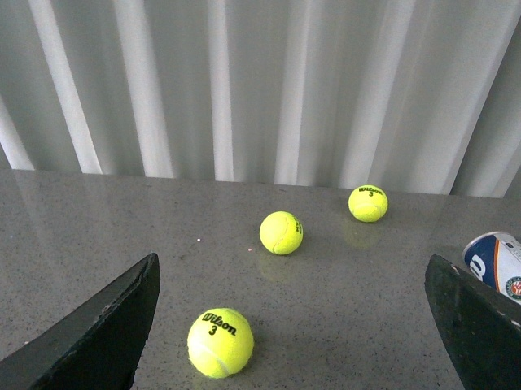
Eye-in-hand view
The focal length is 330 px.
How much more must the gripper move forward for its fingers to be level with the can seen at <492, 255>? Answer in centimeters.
25.5 cm.
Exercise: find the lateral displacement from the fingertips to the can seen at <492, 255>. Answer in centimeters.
Right: 30.0 cm.
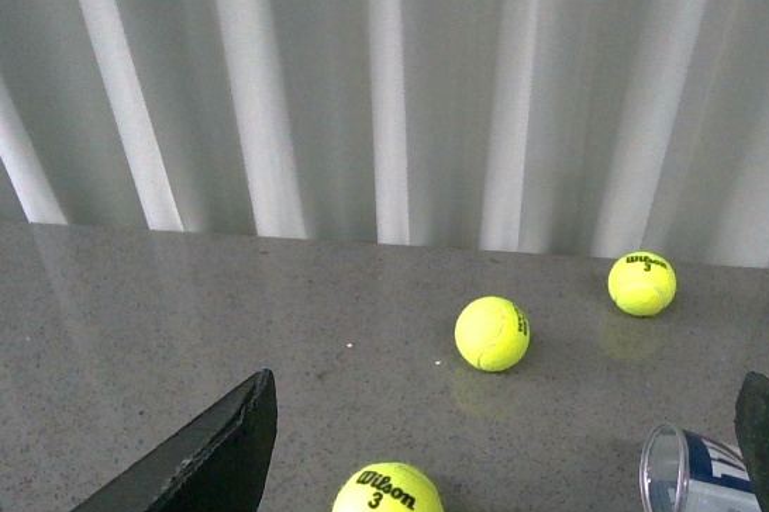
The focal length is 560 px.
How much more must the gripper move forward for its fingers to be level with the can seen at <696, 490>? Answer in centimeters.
14.5 cm.
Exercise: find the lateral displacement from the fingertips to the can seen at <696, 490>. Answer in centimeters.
Right: 13.7 cm.
